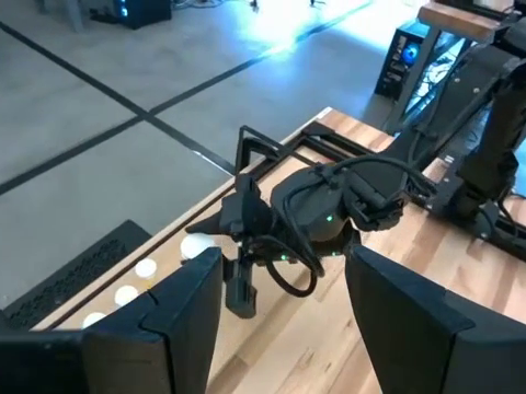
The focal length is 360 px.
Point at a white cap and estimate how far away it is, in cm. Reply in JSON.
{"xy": [197, 240], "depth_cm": 47.7}
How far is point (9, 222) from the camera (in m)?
1.625
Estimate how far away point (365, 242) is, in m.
0.657
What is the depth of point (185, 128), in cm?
221.5
